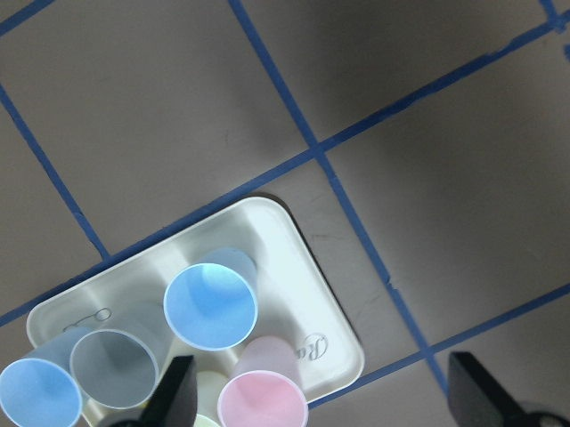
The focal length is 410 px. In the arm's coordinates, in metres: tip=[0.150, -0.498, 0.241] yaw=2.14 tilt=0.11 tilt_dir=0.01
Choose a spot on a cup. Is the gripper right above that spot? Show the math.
Cup: pixel (210, 302)
Where the gripper would land: (314, 224)
Offset right in the picture ≈ -0.096 m
Offset up in the picture ≈ -0.064 m
Picture right, in the arm's axes = (cos(yaw), sin(yaw)) = (cos(2.14), sin(2.14)) = (-0.539, 0.842)
Picture up, in the arm's axes = (-sin(yaw), cos(yaw)) = (-0.842, -0.539)
Move = offset right × picture right + offset up × picture up = -0.096 × (-0.539, 0.842) + (-0.064) × (-0.842, -0.539) = (0.106, -0.046) m
Goal = tip + move = (0.150, -0.498) + (0.106, -0.046) = (0.256, -0.544) m
Distance to move = √(0.106² + (-0.046)²) = 0.116 m
Lined up (within 0.02 m)? 0.116 ≥ 0.02, so no
